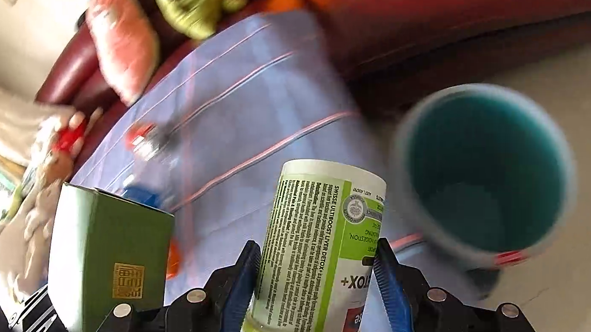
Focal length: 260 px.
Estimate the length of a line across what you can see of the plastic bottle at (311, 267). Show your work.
Physical span ≈ 4.4 cm
Edge pixels: (261, 255), (369, 281)
Apparent span = √((369 - 261)² + (281 - 255)²) = 111 px
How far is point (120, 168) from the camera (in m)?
0.431
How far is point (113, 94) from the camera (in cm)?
90.9
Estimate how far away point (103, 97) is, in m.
0.906
